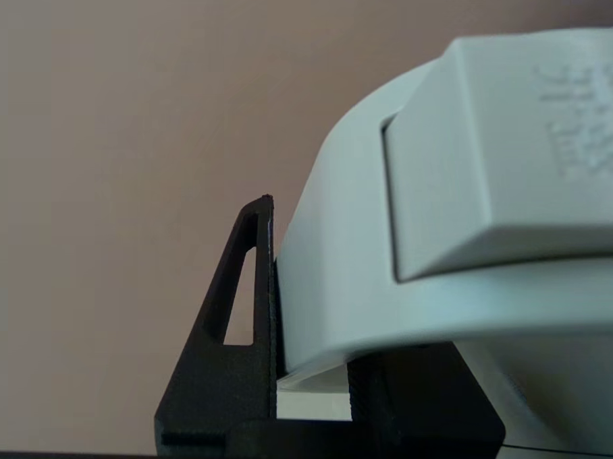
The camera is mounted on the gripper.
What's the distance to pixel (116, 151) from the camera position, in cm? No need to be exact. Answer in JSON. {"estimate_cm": 37}
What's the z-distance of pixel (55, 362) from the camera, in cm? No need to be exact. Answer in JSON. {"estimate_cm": 47}
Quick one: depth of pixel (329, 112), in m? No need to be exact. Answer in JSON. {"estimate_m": 0.44}
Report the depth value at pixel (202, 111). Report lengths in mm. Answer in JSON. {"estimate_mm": 381}
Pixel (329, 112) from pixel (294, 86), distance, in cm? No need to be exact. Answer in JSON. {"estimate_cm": 5}
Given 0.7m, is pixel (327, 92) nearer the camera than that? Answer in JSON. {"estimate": true}
